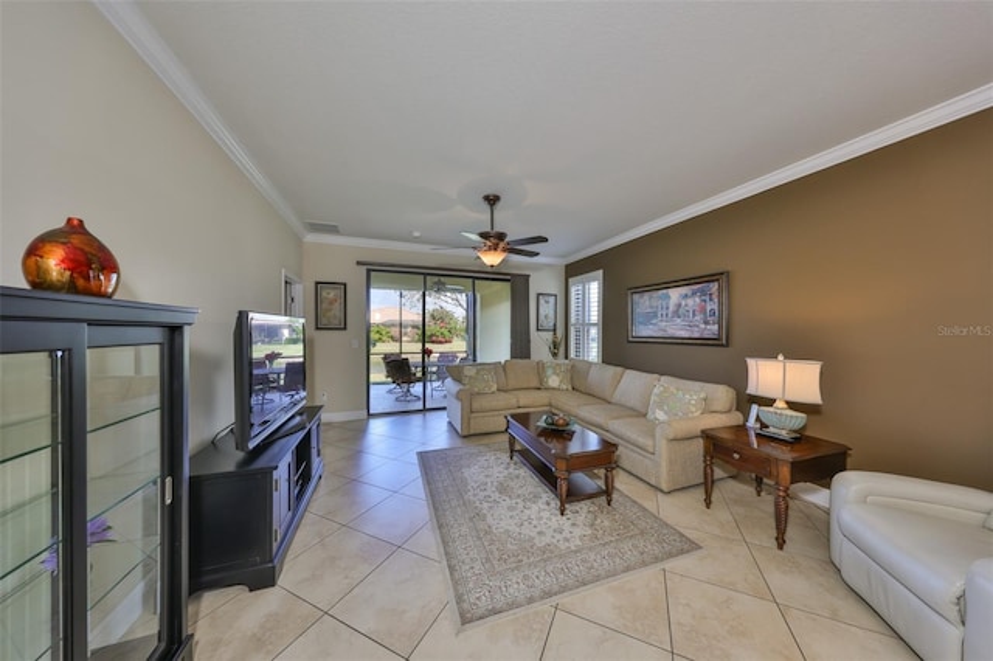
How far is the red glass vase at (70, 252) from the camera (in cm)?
87.2
